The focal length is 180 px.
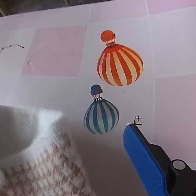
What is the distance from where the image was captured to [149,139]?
0.634 ft

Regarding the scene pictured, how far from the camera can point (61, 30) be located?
0.286 meters

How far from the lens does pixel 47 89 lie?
0.804 feet

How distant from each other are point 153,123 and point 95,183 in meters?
0.090

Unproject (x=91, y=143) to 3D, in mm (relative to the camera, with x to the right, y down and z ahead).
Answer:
(-6, 52, 206)

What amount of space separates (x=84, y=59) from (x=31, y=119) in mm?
113

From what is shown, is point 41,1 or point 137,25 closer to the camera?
point 137,25

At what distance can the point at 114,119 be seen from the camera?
0.213 metres

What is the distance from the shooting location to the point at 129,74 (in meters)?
0.230

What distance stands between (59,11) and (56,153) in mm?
266

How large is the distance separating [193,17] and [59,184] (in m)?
0.259

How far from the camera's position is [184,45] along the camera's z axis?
21.1 centimetres

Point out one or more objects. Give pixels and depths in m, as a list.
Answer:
- balloon prints [118,64]: 0.239 m

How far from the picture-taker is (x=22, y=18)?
32.1cm

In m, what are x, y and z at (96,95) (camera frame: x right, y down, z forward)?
(-0.002, -0.003, 0.230)

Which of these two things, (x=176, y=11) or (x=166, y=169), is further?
(x=176, y=11)

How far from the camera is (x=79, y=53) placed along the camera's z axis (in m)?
0.260

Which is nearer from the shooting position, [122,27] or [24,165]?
[24,165]
